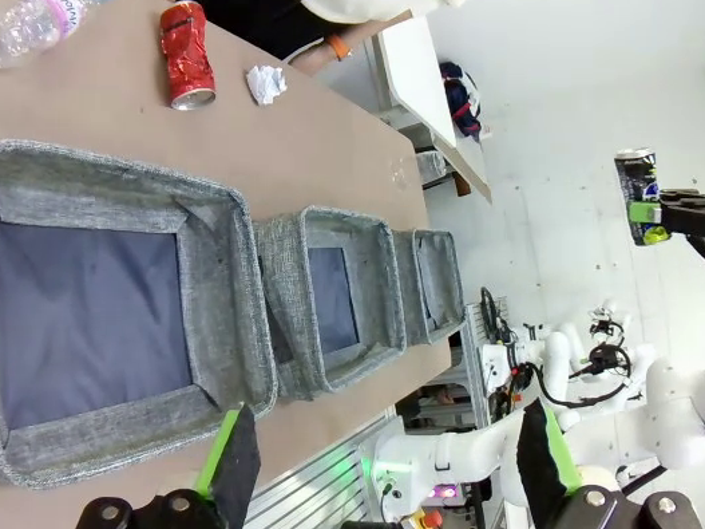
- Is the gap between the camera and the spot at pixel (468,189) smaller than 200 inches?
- Yes
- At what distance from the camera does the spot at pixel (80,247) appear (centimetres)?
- 37.4 centimetres
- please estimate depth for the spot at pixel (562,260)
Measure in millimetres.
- 3451 millimetres
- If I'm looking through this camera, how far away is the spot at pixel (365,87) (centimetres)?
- 260.1 centimetres
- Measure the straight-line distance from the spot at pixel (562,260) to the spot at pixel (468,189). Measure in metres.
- 0.916 metres
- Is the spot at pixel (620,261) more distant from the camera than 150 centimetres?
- Yes
